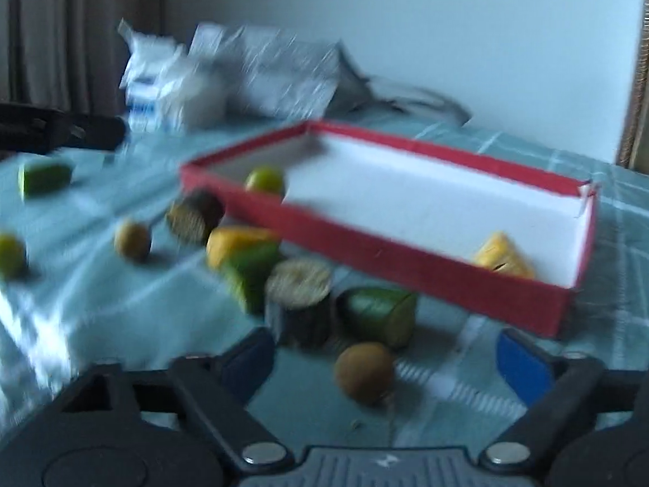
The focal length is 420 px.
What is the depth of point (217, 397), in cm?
7.2
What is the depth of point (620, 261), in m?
0.301
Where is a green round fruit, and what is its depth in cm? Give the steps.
Position in the image: (265, 180)
Opposite edges: (248, 175), (285, 185)
Size in the image = sqrt((285 - 248)**2 + (185 - 175)**2) = 38 px
True size ~ 3.0 cm
Distance from the camera = focal length * true size / size in the image = 420 * 3.0 / 38 = 33.2 cm
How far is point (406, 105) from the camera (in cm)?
65.6
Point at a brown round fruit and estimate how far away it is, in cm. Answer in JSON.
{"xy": [365, 372], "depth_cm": 17.2}
